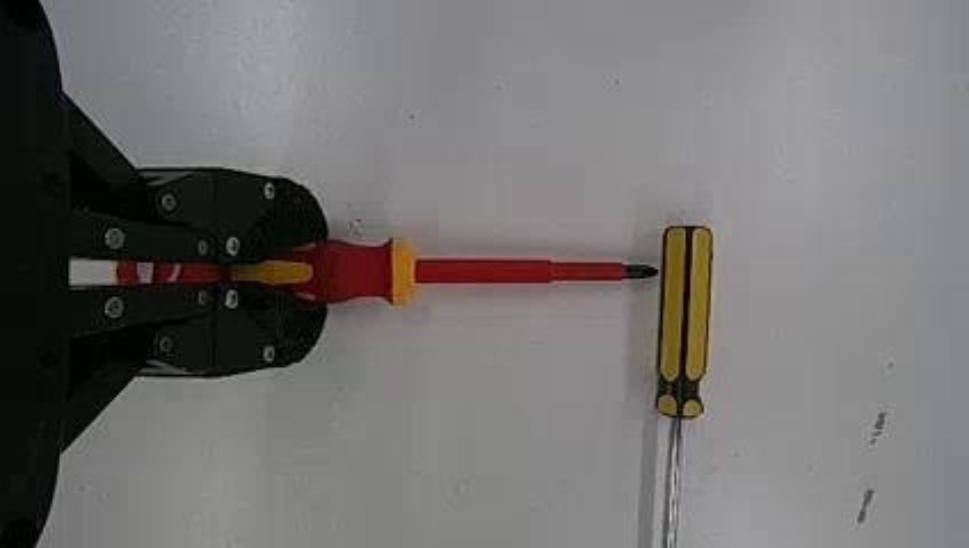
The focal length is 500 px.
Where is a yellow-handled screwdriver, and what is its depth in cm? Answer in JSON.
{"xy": [689, 240], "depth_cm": 19.3}
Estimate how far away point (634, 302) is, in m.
0.204
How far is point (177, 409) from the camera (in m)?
0.185
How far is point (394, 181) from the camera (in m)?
0.194
